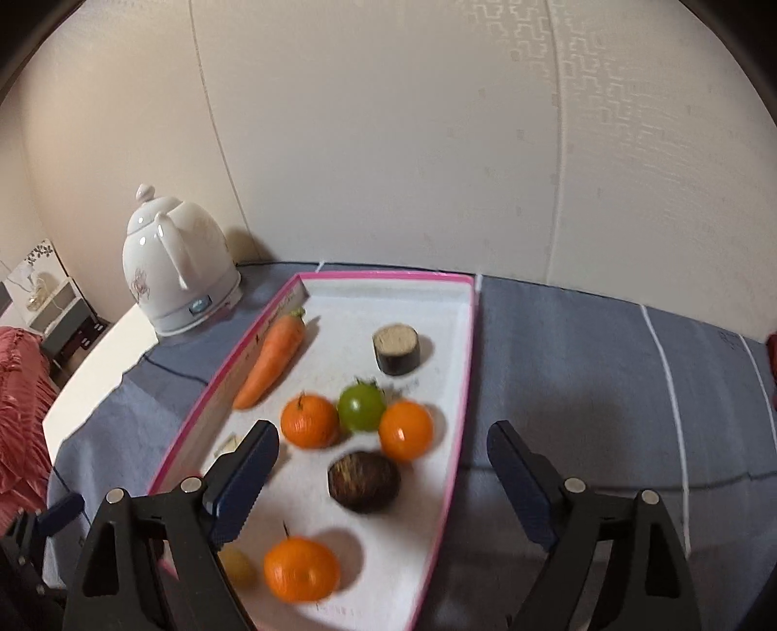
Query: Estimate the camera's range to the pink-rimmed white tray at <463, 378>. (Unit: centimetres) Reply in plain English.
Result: Somewhere near 18.6cm.
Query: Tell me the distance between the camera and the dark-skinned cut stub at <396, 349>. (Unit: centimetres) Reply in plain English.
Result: Its depth is about 21.4cm.
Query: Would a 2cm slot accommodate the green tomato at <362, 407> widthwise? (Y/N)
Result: N
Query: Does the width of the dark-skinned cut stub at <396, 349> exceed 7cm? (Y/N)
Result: N
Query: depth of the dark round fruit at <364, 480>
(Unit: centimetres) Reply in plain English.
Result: That's 15.0cm.
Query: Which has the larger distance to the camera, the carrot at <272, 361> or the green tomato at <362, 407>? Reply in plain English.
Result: Probably the carrot.
